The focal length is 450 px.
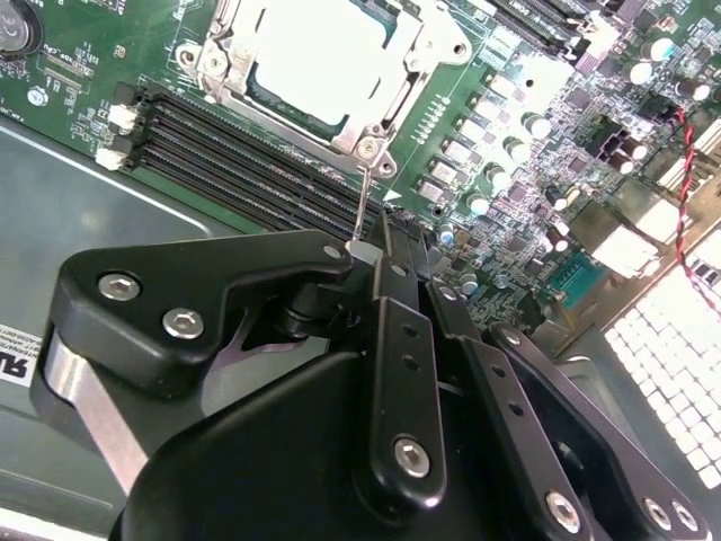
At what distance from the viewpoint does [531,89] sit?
0.182 meters

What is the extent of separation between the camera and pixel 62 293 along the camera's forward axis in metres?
0.068

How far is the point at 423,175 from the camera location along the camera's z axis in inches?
7.95

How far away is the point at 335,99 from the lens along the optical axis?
0.179 m

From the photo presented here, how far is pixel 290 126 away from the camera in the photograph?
0.626 ft

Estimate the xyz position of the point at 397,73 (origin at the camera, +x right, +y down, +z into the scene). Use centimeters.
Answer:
(1.5, -7.6, 17.4)

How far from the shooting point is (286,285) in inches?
4.02

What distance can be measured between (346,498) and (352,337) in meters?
0.046

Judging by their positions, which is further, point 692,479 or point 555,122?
point 555,122

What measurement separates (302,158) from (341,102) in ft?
0.108

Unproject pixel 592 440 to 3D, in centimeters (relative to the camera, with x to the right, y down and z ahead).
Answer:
(4.9, 3.6, 9.2)

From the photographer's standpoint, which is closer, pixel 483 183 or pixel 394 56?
pixel 394 56

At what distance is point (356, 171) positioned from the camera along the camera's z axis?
0.660ft

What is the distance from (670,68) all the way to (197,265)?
197mm

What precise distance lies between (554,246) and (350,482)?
175 millimetres

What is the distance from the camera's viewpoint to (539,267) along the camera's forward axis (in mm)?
223

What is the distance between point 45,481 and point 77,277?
28.2cm

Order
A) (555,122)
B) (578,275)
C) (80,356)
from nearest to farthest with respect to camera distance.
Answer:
(80,356) → (555,122) → (578,275)

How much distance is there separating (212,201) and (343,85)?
8.1cm

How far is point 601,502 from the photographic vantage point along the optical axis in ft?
0.276

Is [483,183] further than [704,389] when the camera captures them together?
Yes

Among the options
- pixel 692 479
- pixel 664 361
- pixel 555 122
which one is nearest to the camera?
pixel 692 479

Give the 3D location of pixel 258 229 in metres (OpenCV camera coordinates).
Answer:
(-0.050, -0.019, 0.219)
